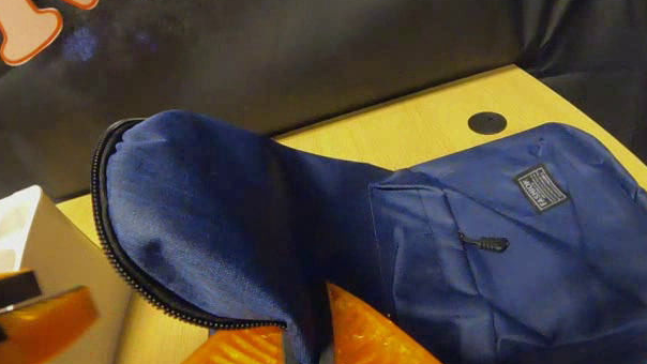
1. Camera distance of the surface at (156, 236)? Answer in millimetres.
96 millimetres, roughly.
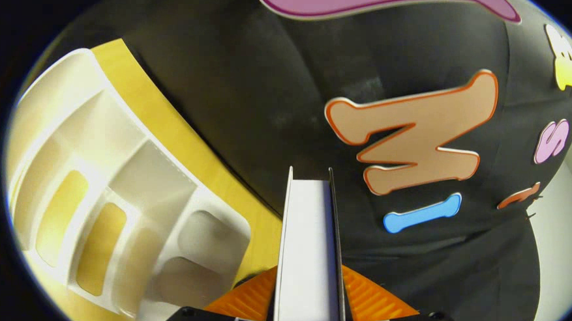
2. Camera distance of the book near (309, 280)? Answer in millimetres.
97 millimetres, roughly.
